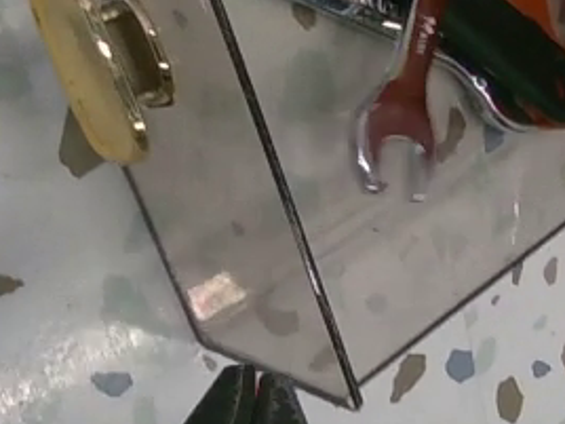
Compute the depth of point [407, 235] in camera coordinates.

Approx. 26.5 centimeters

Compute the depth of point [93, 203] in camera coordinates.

Approx. 20.1 centimeters

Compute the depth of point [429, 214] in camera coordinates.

Approx. 27.0 centimeters

